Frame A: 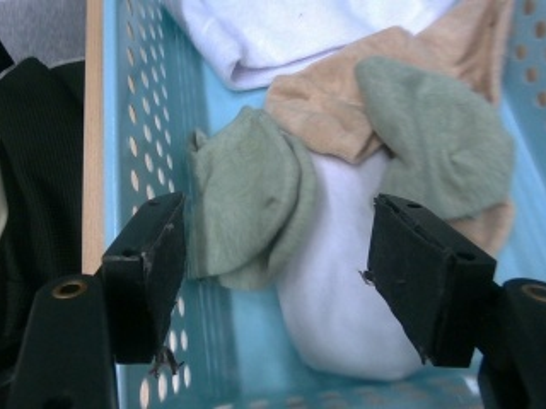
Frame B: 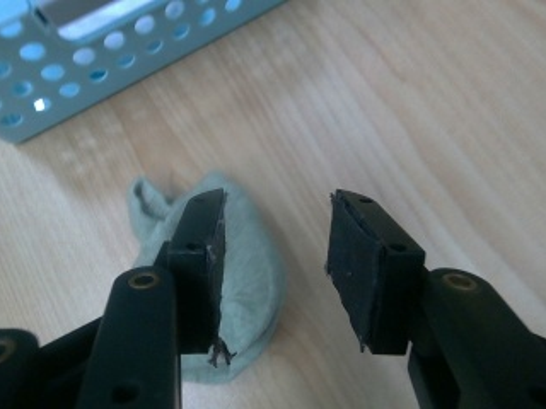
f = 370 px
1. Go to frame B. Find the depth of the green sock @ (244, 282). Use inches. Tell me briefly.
About 6.5in.
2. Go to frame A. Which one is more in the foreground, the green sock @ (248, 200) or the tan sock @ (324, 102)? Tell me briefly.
The green sock, by the look of it.
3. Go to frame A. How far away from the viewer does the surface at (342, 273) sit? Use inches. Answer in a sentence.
It's about 6.6in away.
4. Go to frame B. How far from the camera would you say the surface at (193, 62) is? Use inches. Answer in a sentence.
Its depth is about 7.8in.
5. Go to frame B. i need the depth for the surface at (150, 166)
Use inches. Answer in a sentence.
The surface at (150, 166) sits about 7.2in away.
